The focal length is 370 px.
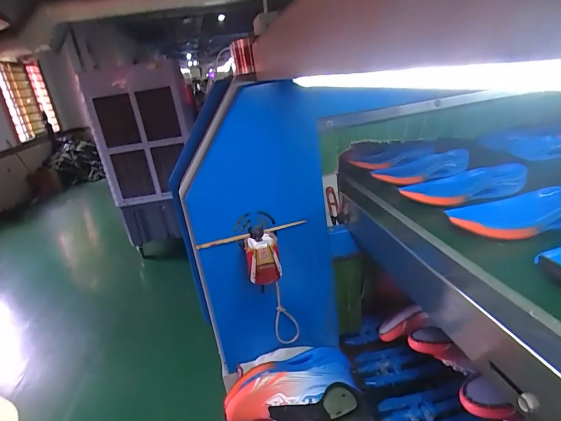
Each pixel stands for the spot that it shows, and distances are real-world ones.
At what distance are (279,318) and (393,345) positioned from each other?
294 mm

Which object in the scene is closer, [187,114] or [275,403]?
[275,403]

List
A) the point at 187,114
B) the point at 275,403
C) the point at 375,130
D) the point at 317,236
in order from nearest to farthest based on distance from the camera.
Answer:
the point at 275,403, the point at 375,130, the point at 317,236, the point at 187,114

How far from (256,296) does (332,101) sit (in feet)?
1.451

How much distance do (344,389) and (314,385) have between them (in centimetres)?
6.3

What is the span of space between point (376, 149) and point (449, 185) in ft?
0.823

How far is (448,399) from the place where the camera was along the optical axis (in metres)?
0.735

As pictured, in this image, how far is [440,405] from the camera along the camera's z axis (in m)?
0.729

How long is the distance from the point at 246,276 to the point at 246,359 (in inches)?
8.05

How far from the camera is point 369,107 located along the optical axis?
723 mm

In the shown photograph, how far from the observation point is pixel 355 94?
673mm

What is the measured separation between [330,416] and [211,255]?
38.1 centimetres

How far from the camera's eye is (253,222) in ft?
2.470

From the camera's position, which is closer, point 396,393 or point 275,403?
point 275,403

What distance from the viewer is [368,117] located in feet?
2.428

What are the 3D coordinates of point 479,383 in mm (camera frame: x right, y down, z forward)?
(349, 302, 646)

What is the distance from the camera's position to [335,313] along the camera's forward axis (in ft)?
3.072

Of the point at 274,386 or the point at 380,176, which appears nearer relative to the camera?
the point at 274,386

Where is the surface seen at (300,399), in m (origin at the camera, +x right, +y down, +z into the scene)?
(0.037, 0.355, 0.690)

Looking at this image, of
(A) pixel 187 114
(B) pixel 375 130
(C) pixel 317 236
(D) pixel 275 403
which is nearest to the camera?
(D) pixel 275 403

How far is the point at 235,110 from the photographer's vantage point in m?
0.766

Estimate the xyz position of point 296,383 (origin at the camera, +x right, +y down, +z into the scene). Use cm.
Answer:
(3.1, 33.1, 70.4)

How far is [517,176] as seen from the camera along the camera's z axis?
2.128 ft
